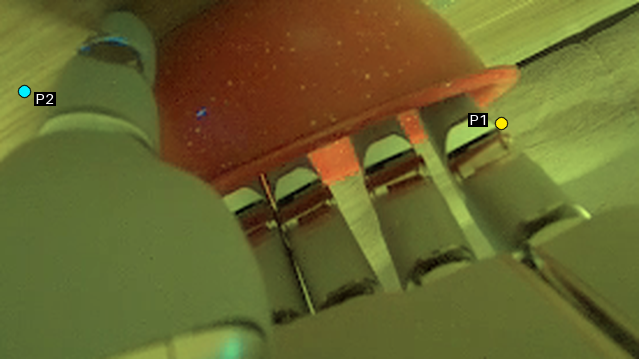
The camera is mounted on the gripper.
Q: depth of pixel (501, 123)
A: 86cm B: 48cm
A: B
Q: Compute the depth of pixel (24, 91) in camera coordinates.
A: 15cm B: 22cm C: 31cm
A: A
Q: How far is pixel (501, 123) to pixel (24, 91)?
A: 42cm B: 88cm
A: A
